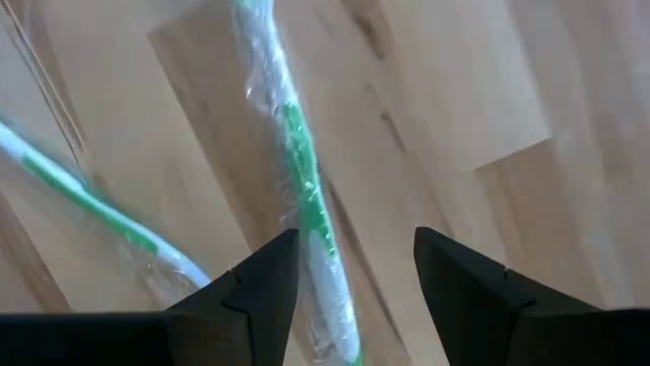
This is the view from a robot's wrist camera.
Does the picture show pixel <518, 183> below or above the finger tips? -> Pixel <518, 183> appears above the finger tips in the picture.
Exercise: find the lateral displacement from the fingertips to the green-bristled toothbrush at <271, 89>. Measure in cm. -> Estimate: 3 centimetres left.
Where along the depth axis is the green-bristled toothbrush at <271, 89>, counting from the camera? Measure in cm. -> The green-bristled toothbrush at <271, 89> sits about 13 centimetres away.
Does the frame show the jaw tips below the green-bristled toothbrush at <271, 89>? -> Yes.
